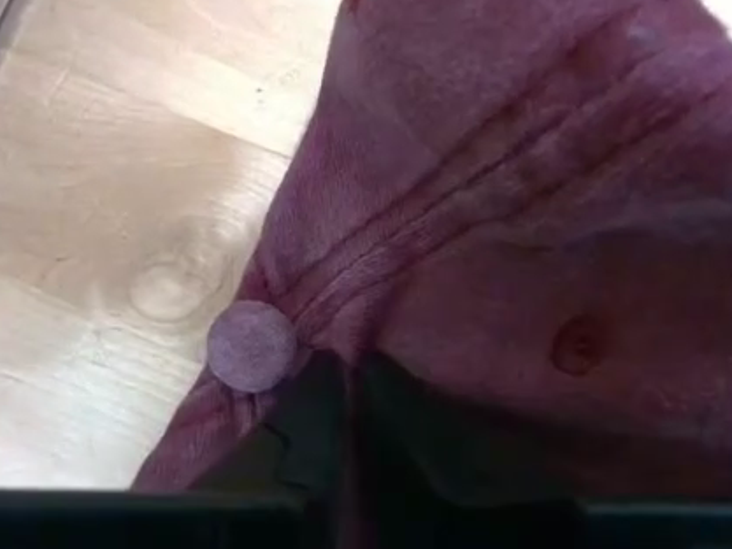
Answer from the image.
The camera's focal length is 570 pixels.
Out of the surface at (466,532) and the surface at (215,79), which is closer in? The surface at (466,532), it seems.
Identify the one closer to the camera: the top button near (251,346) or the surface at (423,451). That would be the surface at (423,451).
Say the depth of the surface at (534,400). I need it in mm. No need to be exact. About 103 mm.
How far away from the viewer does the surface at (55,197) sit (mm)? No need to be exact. I'd estimate 106 mm.
